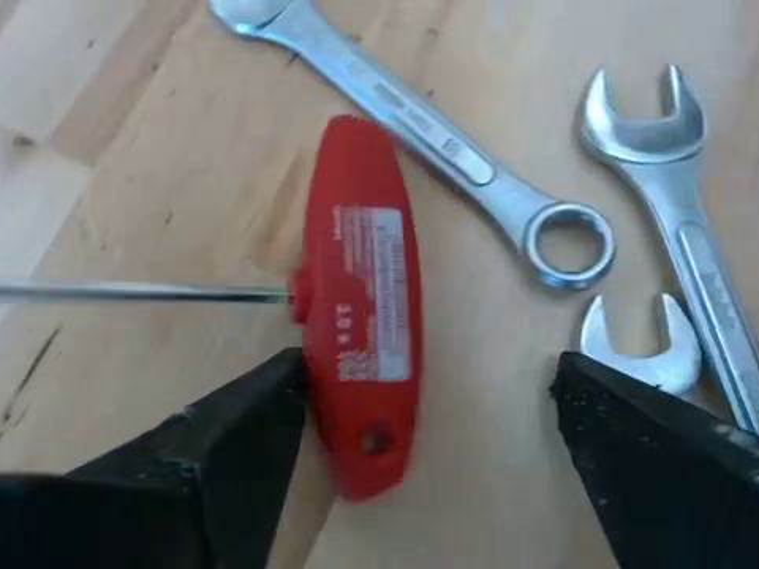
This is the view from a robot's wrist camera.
Query: Find how much the wrenches at pixel 424,135 is above or below the end effector axis, per the wrist camera. Report lengths in centimeters. Write numbers in words.
Result: Up five centimetres.
Query: Quick check: fingertips to the wrenches at pixel 424,135, along the approach axis, how far, in centimeters? Write numbers in words.
Result: Three centimetres.
